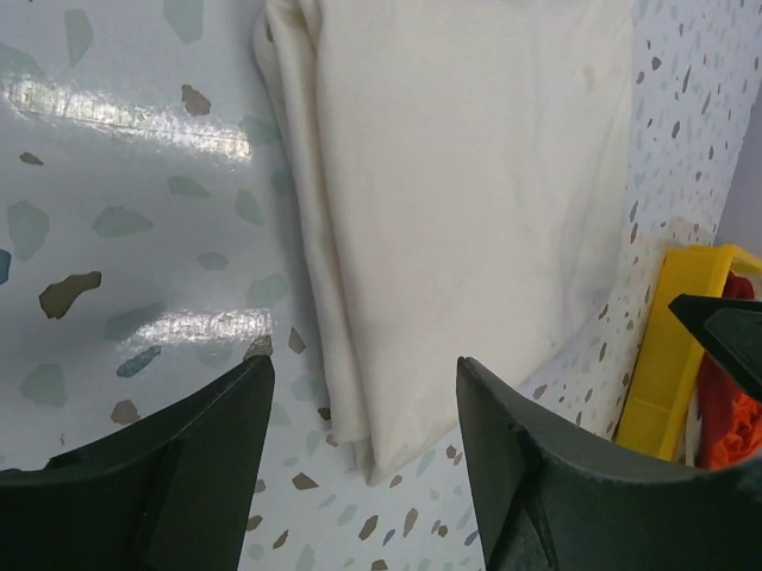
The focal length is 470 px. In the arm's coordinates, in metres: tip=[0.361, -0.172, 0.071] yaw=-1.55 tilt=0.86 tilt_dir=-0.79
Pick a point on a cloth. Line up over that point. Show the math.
Cloth: pixel (456, 130)
Where the gripper would land: (267, 312)
Error right in the picture: about 0.089 m
Error up in the picture: about 0.075 m
Picture right, in the arm's axes = (cos(yaw), sin(yaw)) = (cos(-1.55), sin(-1.55)) = (0.021, -1.000)
Picture up, in the arm's axes = (-sin(yaw), cos(yaw)) = (1.000, 0.021)
Move = error right * picture right + error up * picture up = 0.089 * (0.021, -1.000) + 0.075 * (1.000, 0.021) = (0.077, -0.087) m
New position = tip + move = (0.361, -0.172) + (0.077, -0.087) = (0.438, -0.259) m
Distance to move = sqrt(0.077^2 + (-0.087)^2) = 0.116 m
Lined up to begin with (within 0.02 m)? 0.116 >= 0.02, so no
